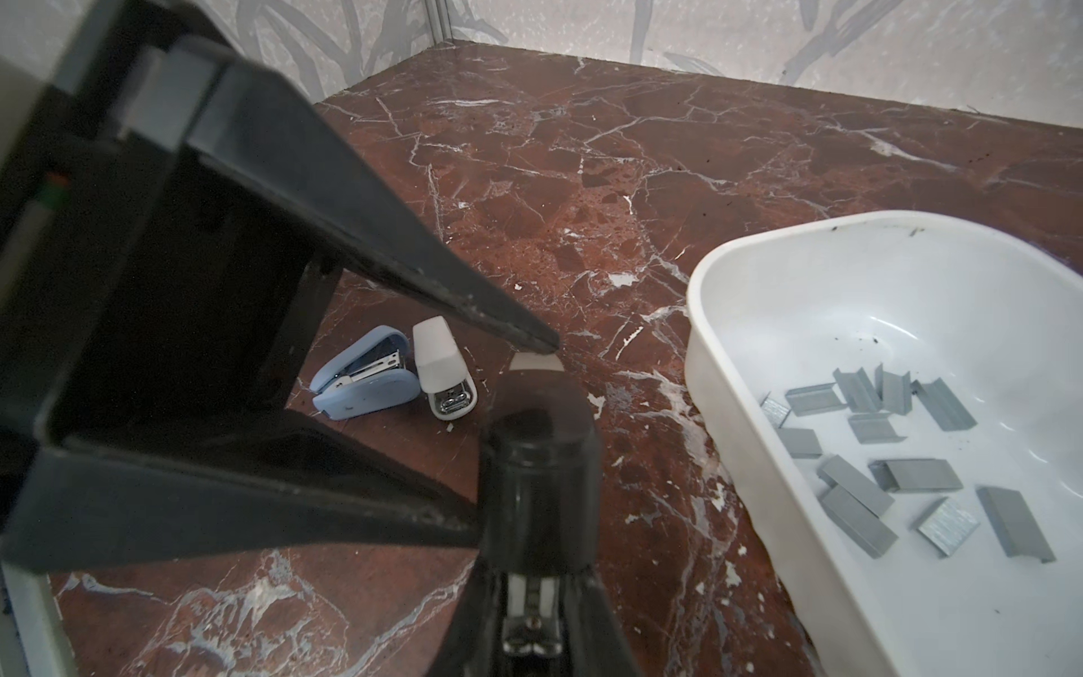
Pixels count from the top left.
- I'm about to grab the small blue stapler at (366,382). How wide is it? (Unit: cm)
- Looks like 5.8 cm.
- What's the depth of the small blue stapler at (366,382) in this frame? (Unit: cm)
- That's 22.2 cm.
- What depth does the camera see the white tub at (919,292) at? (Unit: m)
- Its depth is about 0.211 m.
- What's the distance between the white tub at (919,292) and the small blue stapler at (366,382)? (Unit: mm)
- Around 314 mm, point to point.
